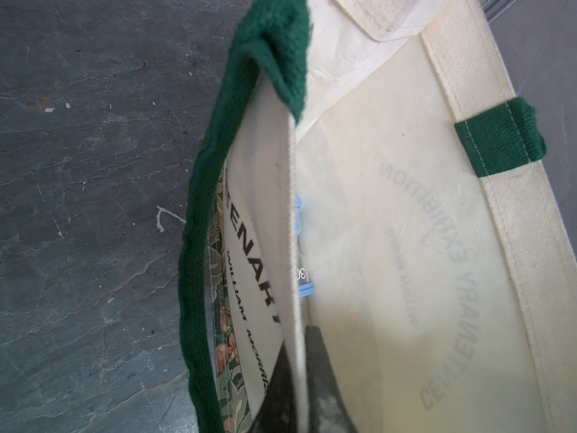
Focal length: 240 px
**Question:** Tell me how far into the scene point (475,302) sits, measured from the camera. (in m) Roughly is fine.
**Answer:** Estimated at 0.17 m.

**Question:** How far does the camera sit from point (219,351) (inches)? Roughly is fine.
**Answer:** Close to 9 in.

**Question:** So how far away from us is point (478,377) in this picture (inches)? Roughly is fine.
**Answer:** Point (478,377) sits about 7 in away.

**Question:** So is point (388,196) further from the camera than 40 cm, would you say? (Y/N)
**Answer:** N

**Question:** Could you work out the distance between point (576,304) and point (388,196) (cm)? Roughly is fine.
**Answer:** That's roughly 13 cm.

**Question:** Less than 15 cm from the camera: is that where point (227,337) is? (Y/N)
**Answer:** N

